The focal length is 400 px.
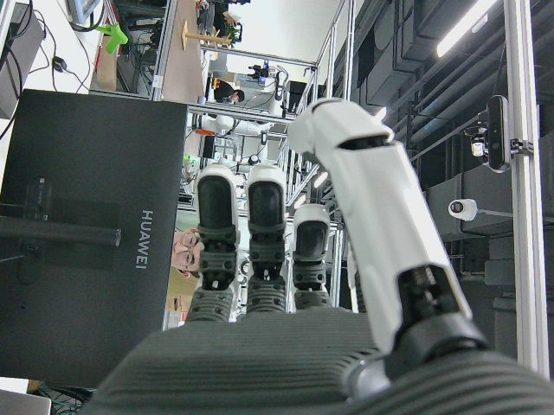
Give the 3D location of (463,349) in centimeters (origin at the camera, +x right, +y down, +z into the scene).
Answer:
(3.8, 2.9, 8.3)

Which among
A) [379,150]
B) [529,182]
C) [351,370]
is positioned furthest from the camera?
[529,182]

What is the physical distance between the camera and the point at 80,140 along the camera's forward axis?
0.752m

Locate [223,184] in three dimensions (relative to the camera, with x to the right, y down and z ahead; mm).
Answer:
(-27, -13, 198)

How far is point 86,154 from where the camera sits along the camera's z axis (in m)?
0.749

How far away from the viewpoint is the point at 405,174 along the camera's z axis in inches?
4.27

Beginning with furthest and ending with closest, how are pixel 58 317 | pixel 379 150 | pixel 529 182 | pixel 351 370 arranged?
pixel 58 317, pixel 529 182, pixel 379 150, pixel 351 370

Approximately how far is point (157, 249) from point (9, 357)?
0.313m

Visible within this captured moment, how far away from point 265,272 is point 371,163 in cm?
11.6

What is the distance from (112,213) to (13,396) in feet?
1.249

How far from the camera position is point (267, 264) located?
202mm

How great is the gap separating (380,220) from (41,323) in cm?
77.6

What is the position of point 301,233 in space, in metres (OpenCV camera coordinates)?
(0.011, 0.011, 0.193)

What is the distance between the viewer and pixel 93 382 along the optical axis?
2.285 feet

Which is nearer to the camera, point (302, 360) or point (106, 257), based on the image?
point (302, 360)

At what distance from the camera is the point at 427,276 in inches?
3.69

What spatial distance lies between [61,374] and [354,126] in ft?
2.516

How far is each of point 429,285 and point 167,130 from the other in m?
0.738

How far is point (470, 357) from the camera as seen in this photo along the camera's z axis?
7.9 cm

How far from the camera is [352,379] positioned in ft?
0.284

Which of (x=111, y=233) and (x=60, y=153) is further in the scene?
(x=60, y=153)

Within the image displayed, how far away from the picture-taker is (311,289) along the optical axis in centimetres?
21.7

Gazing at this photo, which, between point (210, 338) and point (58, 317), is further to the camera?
point (58, 317)
